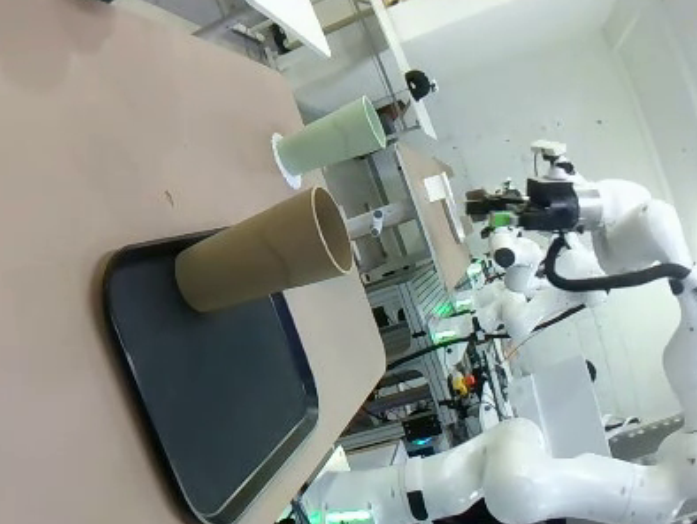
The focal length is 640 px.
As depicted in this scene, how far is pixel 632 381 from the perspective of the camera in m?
4.24

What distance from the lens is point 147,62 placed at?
2.289 feet

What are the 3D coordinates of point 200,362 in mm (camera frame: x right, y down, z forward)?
(-142, 95, 599)

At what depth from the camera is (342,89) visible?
427.3 cm

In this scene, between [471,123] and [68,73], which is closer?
[68,73]

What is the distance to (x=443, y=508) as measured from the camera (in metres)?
1.00

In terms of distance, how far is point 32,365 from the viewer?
39.3 cm

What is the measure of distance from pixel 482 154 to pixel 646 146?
4.239 feet

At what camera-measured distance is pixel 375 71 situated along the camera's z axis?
422.0 centimetres

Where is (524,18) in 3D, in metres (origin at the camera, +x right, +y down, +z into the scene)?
(1.261, -1.746, 4.255)

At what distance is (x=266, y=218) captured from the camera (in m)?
0.57

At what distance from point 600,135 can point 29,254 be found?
15.726ft

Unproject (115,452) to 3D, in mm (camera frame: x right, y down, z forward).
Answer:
(-174, 141, 442)

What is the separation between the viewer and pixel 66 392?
0.41 metres

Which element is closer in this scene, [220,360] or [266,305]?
[220,360]

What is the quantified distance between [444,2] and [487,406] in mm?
2812

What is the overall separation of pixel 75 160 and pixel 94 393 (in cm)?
20.5

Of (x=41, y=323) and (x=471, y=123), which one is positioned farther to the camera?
(x=471, y=123)

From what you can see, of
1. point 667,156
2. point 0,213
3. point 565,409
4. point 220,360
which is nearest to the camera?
point 0,213

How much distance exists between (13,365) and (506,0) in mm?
4354

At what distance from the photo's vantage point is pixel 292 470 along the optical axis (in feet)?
2.29

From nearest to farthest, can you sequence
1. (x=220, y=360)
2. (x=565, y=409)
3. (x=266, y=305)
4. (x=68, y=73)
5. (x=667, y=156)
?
1. (x=68, y=73)
2. (x=220, y=360)
3. (x=266, y=305)
4. (x=565, y=409)
5. (x=667, y=156)

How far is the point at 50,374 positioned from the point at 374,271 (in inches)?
97.86
